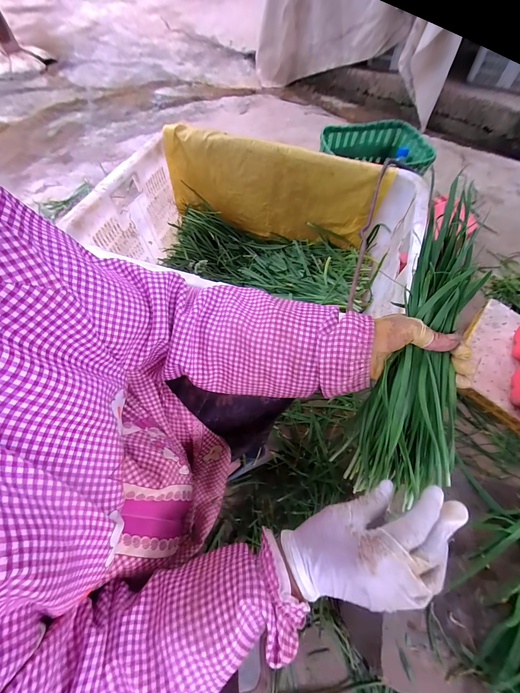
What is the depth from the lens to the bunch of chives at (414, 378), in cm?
29.7
